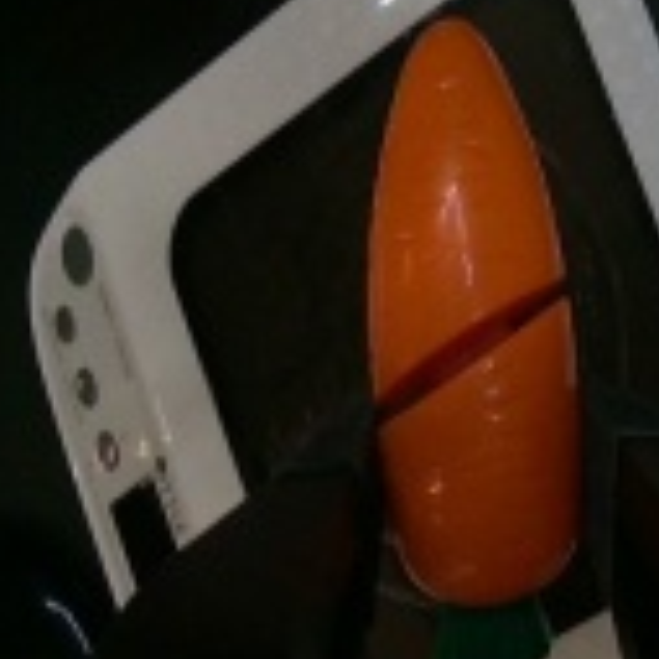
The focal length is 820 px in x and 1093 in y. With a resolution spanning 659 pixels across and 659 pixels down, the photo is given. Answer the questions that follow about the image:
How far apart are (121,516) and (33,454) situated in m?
0.037

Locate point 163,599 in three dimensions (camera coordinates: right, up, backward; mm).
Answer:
(-17, -21, -87)

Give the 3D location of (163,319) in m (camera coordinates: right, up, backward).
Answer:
(-0.041, 0.002, -0.213)

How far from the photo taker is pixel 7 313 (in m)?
0.247

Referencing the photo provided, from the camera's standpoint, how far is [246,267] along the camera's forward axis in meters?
0.210

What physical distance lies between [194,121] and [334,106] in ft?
0.114

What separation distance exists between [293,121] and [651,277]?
89 millimetres

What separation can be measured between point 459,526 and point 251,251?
103mm

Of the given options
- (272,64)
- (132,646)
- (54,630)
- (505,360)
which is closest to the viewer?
(132,646)

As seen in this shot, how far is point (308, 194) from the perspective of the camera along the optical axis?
0.204m

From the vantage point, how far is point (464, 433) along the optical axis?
0.397ft

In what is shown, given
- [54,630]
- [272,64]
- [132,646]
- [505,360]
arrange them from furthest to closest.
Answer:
[54,630] > [272,64] > [505,360] > [132,646]

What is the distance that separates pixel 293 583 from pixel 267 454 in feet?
0.402

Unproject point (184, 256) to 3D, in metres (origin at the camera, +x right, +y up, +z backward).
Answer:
(-0.036, 0.014, -0.214)

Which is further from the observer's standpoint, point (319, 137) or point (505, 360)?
point (319, 137)

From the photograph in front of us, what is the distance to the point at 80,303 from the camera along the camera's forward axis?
0.722 ft

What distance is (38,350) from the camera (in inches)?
8.96

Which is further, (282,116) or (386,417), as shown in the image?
(282,116)

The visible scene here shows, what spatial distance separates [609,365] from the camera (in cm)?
18.0

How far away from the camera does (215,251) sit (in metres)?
0.212

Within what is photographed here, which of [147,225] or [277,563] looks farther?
[147,225]

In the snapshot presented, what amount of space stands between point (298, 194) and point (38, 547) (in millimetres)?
110

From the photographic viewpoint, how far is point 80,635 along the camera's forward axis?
236 mm
